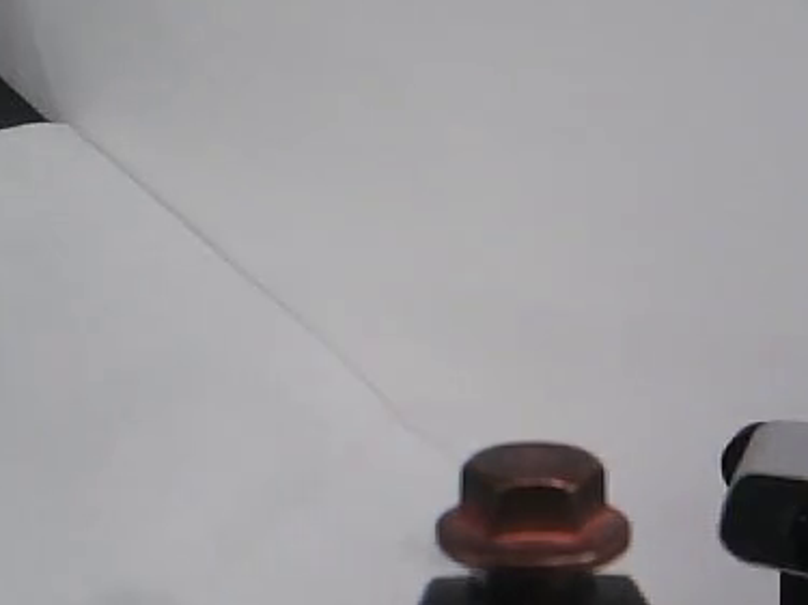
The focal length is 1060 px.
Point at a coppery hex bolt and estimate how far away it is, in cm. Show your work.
Location: (533, 509)
Edges: (457, 507), (610, 507)
Span in the image = 610 − 457 = 153 px
True span ≈ 1.5 cm
Distance from the camera = focal length × true span / span in the image = 1060 × 1.5 / 153 = 10.4 cm
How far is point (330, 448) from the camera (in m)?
0.621
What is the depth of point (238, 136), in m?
0.653
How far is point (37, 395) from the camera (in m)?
0.499
